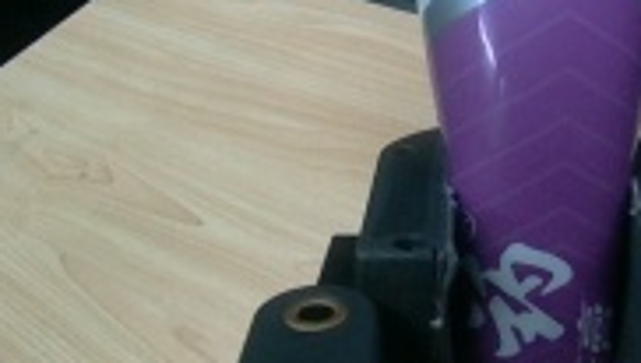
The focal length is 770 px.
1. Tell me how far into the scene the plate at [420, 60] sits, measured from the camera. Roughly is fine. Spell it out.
Not in view
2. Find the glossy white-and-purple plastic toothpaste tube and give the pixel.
[533, 72]
